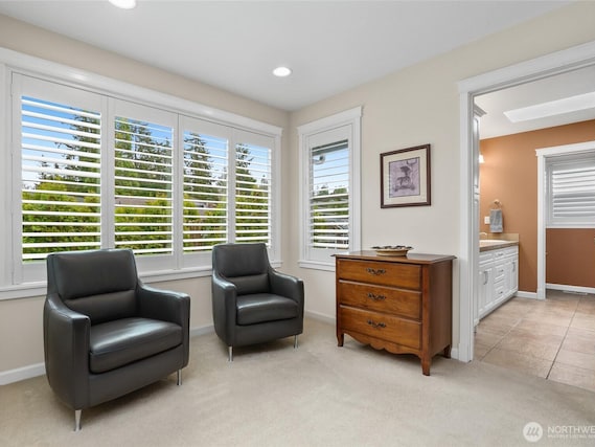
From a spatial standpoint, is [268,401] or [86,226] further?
[86,226]

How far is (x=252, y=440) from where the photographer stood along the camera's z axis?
1763 millimetres

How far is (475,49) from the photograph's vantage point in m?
2.82

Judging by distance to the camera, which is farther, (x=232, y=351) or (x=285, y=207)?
(x=285, y=207)

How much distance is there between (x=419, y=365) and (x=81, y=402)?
7.94 feet

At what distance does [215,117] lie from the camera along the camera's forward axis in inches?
143

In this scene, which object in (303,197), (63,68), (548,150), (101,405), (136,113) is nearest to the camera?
(101,405)

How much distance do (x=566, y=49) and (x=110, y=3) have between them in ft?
10.6

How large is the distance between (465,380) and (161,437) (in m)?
2.14

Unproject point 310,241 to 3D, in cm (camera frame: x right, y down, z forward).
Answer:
(16, 23, 421)

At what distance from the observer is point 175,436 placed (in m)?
1.78

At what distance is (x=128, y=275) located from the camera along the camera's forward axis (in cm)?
260

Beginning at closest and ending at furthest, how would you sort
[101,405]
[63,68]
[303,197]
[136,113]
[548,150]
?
[101,405], [63,68], [136,113], [303,197], [548,150]

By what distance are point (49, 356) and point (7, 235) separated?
1003 mm

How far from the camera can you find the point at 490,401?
7.22 ft

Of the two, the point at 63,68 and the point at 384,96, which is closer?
the point at 63,68

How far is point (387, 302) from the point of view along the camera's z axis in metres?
2.77

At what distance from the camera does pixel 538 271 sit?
17.4ft

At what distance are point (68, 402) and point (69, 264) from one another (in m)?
0.95

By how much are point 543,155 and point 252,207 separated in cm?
469

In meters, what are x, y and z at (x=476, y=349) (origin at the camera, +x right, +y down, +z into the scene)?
(1.69, 1.19, 3.15)

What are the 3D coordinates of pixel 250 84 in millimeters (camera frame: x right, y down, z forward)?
(-521, -1533, 3575)

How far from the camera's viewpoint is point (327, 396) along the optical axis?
2.24 metres
